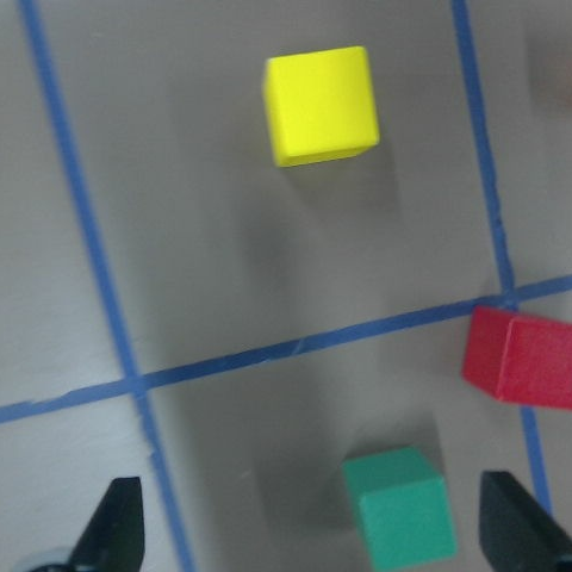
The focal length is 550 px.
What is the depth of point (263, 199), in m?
0.332
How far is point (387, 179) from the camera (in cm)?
33.6
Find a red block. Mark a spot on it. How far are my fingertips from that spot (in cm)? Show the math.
Where the fingertips would meet: at (307, 486), depth ≈ 16.0 cm
Red block: at (529, 360), depth ≈ 30.5 cm
Forward = object depth - fingertip depth = 30.5 - 16.0 = 14.5 cm
Right of the fingertips ≈ 13.4 cm
Down from the fingertips ≈ -1.8 cm
Total distance = √(forward² + right² + down²) = √(14.5² + 13.4² + (-1.8)²) = 19.8 cm
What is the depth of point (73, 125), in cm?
31.9
